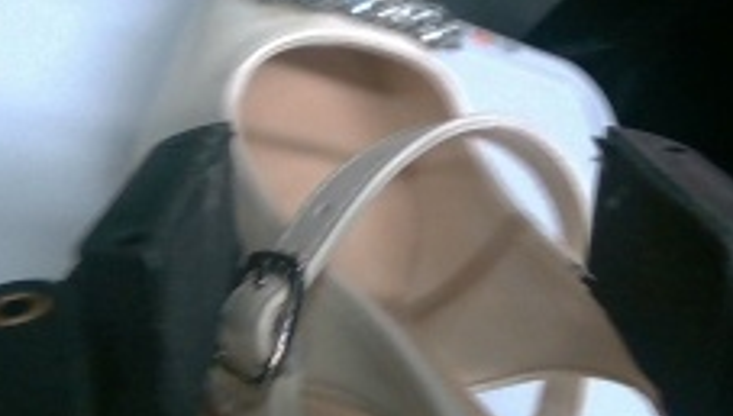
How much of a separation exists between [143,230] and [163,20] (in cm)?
12.8

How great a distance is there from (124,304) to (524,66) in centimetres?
22.7

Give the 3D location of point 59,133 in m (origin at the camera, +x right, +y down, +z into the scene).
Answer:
(-0.069, -0.017, 0.154)

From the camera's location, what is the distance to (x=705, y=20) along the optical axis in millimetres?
1171

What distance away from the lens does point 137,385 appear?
73 millimetres

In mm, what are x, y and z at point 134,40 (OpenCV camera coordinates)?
(-60, -43, 177)

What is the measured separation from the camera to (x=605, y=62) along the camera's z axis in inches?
52.15

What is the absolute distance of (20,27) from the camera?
160 mm

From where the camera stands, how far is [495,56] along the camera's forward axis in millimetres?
264

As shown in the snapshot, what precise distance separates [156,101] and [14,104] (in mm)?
32

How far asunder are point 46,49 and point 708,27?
1.227 m

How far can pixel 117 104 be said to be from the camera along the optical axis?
0.546ft

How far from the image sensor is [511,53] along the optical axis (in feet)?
0.886

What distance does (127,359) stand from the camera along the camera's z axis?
0.238ft

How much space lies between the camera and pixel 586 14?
4.491ft

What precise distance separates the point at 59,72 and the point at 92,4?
2.4 centimetres

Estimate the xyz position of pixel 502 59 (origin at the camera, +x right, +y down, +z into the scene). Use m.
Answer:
(0.052, -0.057, 0.265)
